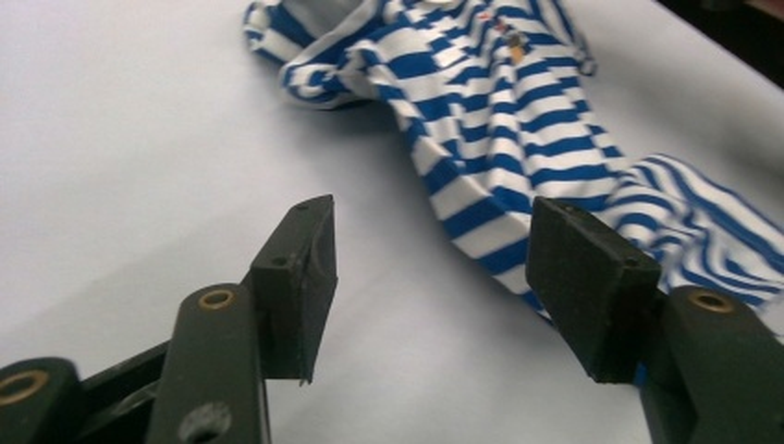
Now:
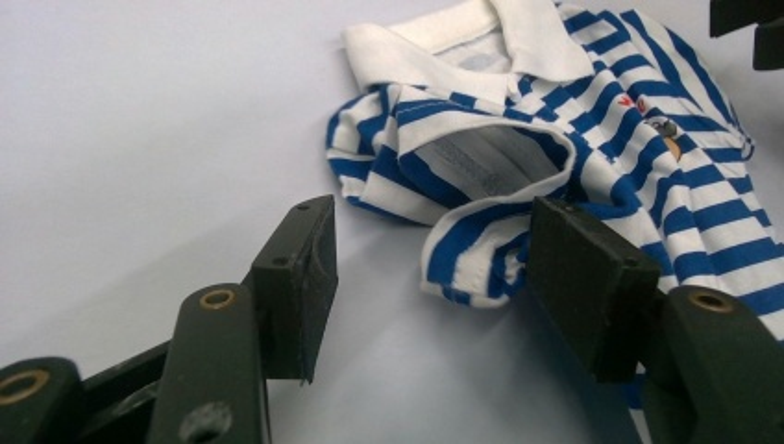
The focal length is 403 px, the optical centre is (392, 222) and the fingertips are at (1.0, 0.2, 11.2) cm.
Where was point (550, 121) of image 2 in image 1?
[426, 29]
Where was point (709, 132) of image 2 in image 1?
[550, 45]
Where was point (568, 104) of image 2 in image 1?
[445, 20]
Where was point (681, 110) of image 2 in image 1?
[532, 28]
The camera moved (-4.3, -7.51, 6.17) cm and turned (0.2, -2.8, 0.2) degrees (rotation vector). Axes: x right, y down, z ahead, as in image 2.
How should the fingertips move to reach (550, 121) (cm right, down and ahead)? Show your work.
In image 1: (426, 29)
Lens distortion: small
With the camera's turn undone = (426, 29) rotated by (-0.2, 2.8, -0.2) degrees = (445, 30)
Parallax in x = 445 - 550 = -105 px
Pixels from centre = 445 - 392 = 53 px
Depth = (focal length × move right - pixels from centre × move ahead) / parallax = (403 × (-4.3) - 53 × 6.17) / (-105) = (-1732.9 - 327.01) / (-105) = -2059.91 / (-105) = 19.6 cm
Right of the camera = (x - centre x) × depth / focal length = (550 - 392) × 19.6 / 403 = 7.7 cm
Down from the camera = (y - centre y) × depth / focal length = (121 - 222) × 19.6 / 403 = -4.9 cm
Offset = (right, down, depth) - fingertips = (7.7, -4.9, 19.6) - (1.0, 0.2, 11.2) = (6.7, -5.1, 8.4) cm
Would the fingertips close on that exact spot? no
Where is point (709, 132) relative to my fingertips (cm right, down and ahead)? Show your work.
In image 1: (550, 45)
Lens distortion: small
With the camera's turn undone = (550, 45) rotated by (-0.2, 2.8, -0.2) degrees = (572, 42)
Parallax in x = 572 - 709 = -137 px
Pixels from centre = 572 - 392 = 180 px
Depth = (focal length × move right - pixels from centre × move ahead) / parallax = (403 × (-4.3) - 180 × 6.17) / (-137) = (-1732.9 - 1110.6) / (-137) = -2843.5 / (-137) = 20.8 cm
Right of the camera ≈ 16.6 cm
Down from the camera ≈ -4.7 cm
Offset = (right, down, depth) - fingertips = (16.6, -4.7, 20.8) - (1.0, 0.2, 11.2) = (15.6, -4.9, 9.6) cm
Would the fingertips close on that exact spot? no
